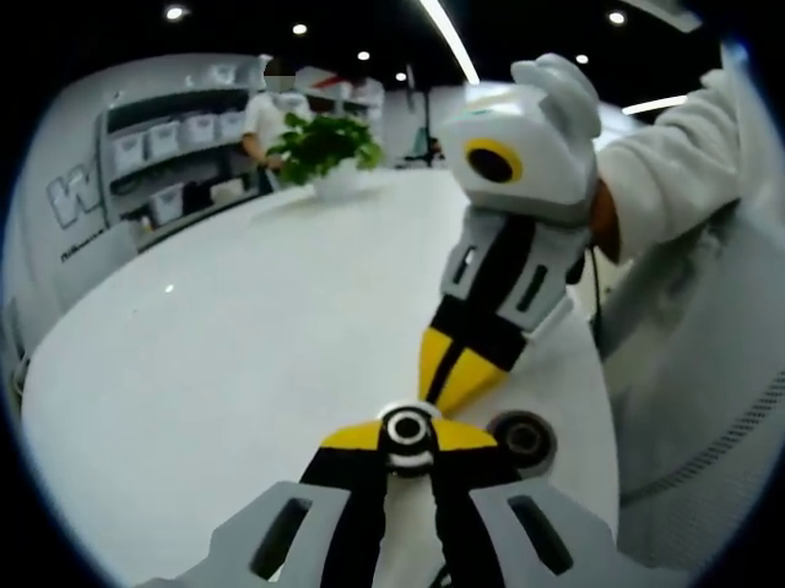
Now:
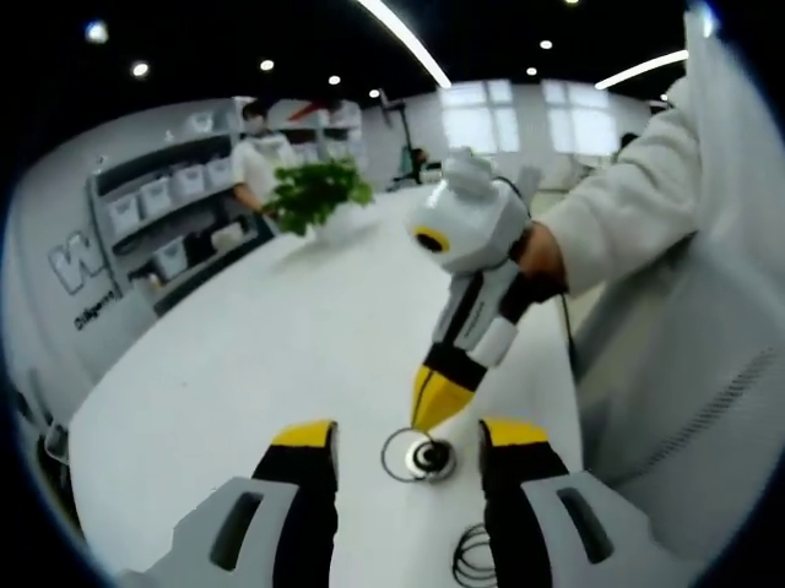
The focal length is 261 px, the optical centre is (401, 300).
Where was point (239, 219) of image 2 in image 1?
[242, 176]
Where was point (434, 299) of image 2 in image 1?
[435, 255]
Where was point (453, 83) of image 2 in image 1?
[481, 81]
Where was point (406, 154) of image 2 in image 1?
[423, 137]
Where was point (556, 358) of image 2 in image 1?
[579, 335]
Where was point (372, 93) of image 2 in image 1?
[399, 76]
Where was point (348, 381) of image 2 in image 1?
[315, 325]
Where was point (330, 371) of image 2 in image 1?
[296, 312]
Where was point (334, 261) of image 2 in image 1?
[329, 213]
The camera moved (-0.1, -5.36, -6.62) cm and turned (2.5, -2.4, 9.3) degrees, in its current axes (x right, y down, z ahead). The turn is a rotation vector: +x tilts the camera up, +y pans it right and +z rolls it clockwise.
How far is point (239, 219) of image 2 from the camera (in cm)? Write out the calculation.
In image 1: (242, 176)
Lens distortion: too large to triangulate
Estimated depth ≈ 243.5 cm
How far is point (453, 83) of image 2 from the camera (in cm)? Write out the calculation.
In image 1: (481, 81)
Lens distortion: too large to triangulate
Estimated depth ≈ 368.0 cm
